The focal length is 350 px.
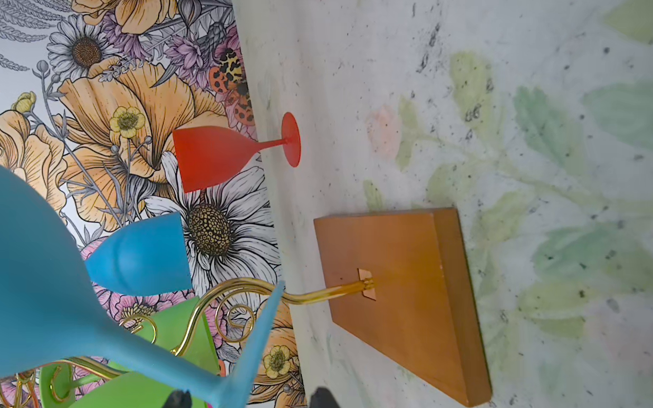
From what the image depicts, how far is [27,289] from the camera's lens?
0.088 meters

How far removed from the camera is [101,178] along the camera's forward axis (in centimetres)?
60.3

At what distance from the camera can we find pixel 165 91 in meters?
0.657

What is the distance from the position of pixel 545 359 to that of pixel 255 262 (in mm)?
558

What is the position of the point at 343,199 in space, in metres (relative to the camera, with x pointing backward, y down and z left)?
(-0.405, -0.005, -0.014)

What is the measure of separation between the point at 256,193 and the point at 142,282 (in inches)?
15.83

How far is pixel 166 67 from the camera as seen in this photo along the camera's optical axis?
2.164ft

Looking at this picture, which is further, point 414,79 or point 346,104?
point 346,104

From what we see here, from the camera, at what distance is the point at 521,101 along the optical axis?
206 mm

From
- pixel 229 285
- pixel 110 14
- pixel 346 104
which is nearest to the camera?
pixel 229 285

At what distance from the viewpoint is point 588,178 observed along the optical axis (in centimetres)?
18.6

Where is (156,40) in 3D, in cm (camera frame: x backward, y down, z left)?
(-65.4, -30.4, 33.7)

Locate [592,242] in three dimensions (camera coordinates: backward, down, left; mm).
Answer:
(-189, 16, -115)

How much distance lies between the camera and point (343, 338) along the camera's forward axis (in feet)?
1.574

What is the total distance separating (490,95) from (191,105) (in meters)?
0.594

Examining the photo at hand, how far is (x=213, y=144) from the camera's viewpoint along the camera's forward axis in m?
0.442

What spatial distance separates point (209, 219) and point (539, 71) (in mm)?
594

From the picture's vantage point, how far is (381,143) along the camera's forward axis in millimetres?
322

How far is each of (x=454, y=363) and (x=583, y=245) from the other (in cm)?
10.6

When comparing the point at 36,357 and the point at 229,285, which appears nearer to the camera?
the point at 36,357

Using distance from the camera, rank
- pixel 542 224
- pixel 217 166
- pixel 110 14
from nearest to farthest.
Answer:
pixel 542 224
pixel 217 166
pixel 110 14

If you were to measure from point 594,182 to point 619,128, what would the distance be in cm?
2.3

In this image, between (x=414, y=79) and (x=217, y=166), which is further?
(x=217, y=166)
